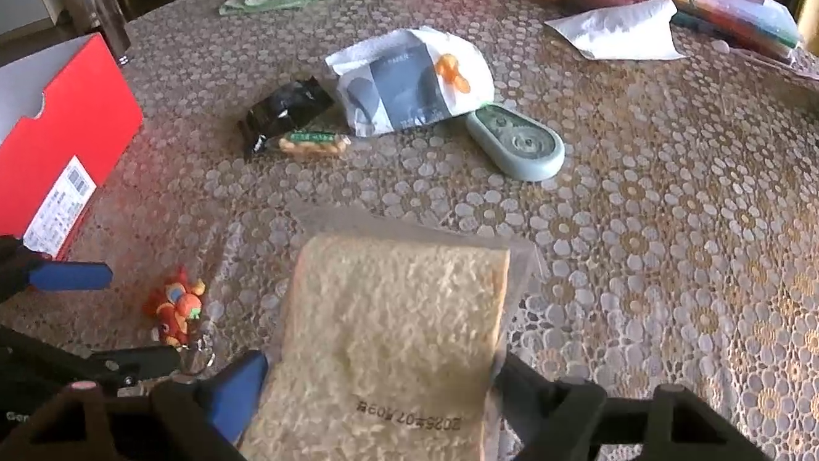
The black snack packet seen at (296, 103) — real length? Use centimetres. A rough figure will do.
7 centimetres
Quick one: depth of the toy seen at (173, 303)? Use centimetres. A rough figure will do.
26 centimetres
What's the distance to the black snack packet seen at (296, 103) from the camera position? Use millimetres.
333 millimetres
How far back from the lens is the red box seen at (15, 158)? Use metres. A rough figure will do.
0.26 metres
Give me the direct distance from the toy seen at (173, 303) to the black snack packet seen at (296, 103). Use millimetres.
173 millimetres
